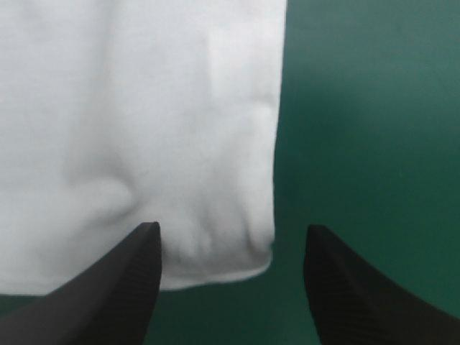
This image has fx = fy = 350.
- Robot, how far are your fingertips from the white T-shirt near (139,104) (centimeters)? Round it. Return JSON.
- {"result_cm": 6}
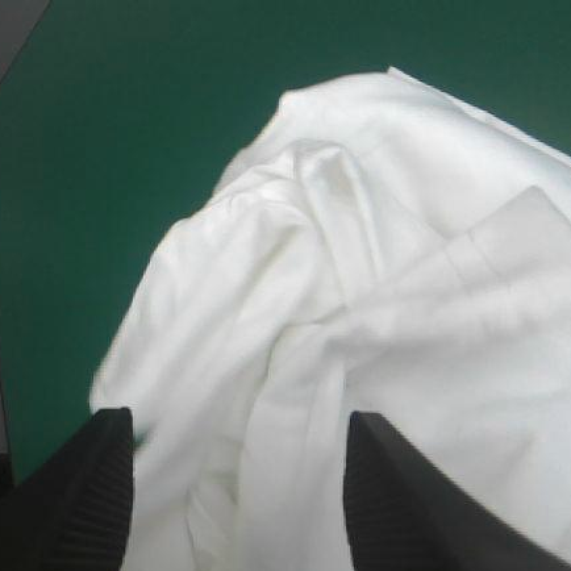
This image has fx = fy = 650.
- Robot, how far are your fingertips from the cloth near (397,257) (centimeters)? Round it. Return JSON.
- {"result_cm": 14}
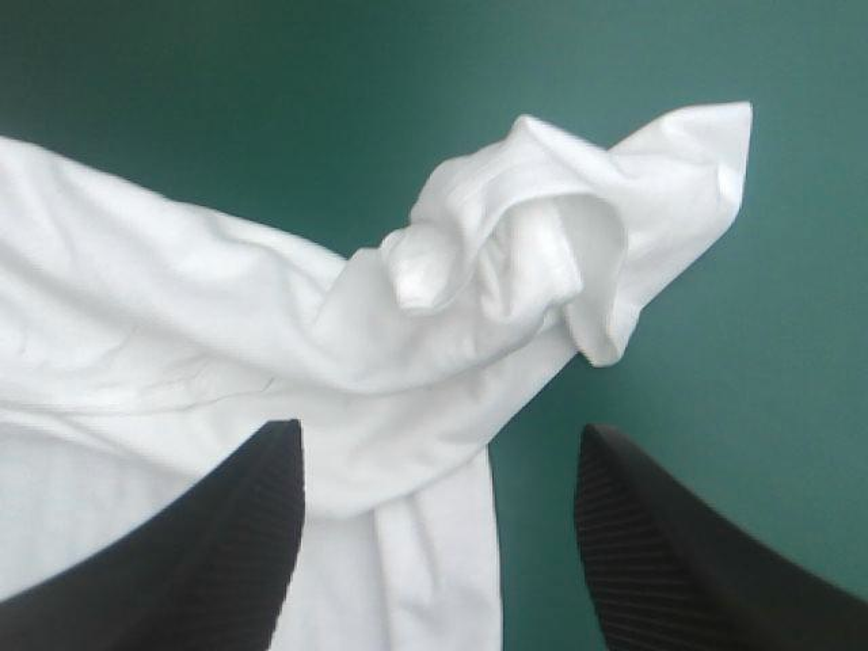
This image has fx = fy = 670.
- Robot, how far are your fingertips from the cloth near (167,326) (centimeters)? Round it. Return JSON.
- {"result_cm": 20}
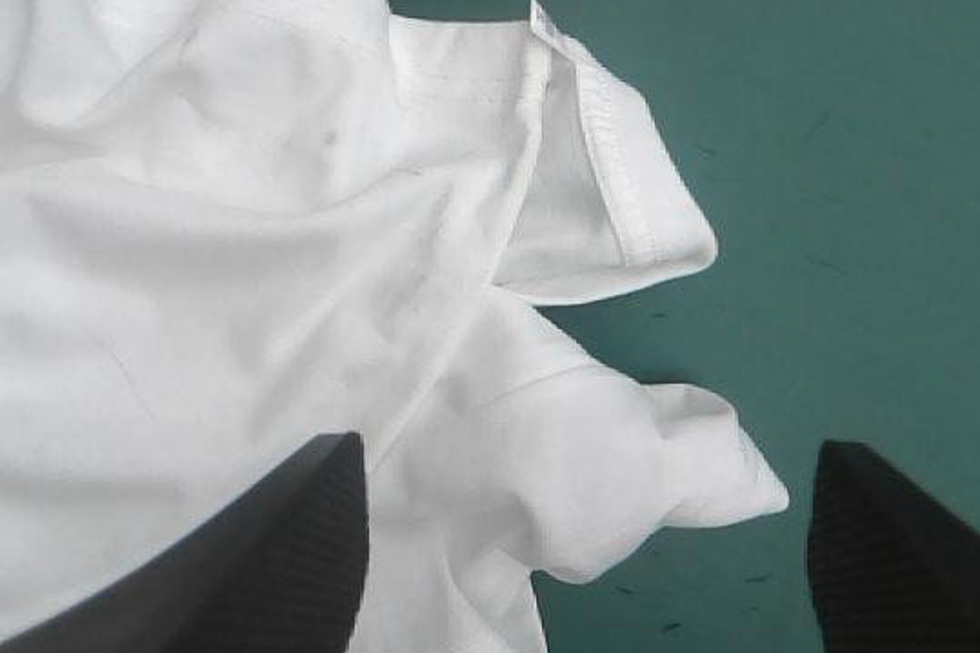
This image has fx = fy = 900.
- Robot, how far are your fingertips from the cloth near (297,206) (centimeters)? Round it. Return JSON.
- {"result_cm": 15}
